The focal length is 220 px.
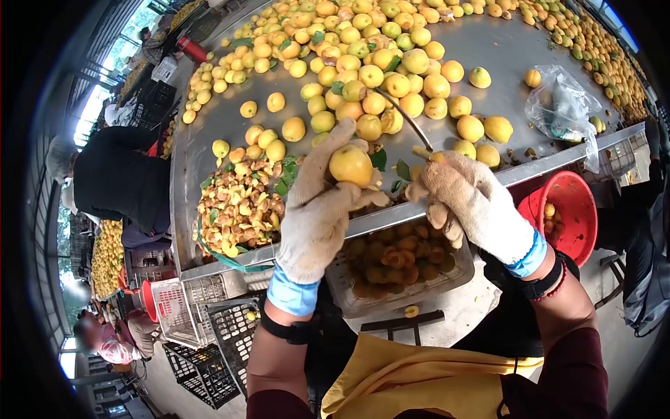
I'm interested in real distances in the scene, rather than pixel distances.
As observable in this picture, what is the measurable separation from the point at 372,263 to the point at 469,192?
17.93 inches

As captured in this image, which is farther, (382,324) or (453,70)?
(382,324)

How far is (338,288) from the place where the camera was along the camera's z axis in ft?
1.780

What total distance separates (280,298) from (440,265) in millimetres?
464

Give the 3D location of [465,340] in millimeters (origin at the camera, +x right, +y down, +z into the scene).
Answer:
(267, 302, 400)

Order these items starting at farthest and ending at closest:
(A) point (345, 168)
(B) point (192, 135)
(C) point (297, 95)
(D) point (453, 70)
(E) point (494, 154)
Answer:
1. (B) point (192, 135)
2. (C) point (297, 95)
3. (D) point (453, 70)
4. (E) point (494, 154)
5. (A) point (345, 168)

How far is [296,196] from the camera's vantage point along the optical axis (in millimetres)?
219

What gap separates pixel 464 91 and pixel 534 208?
0.401 metres

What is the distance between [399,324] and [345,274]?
314 millimetres

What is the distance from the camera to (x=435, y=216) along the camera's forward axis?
211mm

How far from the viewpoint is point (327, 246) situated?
212 mm

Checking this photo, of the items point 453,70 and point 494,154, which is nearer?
point 494,154

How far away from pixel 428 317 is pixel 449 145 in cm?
61.5

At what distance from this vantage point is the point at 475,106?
35.7cm

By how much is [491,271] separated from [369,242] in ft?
1.397

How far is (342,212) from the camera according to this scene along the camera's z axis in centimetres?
21.2

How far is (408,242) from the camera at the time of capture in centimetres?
57.6

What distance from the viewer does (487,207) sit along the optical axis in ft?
0.523

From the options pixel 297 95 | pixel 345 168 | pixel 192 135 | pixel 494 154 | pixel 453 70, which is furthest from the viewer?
pixel 192 135

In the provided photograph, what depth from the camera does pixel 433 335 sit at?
0.701 metres

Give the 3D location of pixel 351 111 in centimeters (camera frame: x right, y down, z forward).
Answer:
(-0.6, -19.1, 36.8)

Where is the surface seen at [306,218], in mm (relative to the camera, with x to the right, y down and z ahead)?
(-45, 4, 201)

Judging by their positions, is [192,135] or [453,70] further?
[192,135]
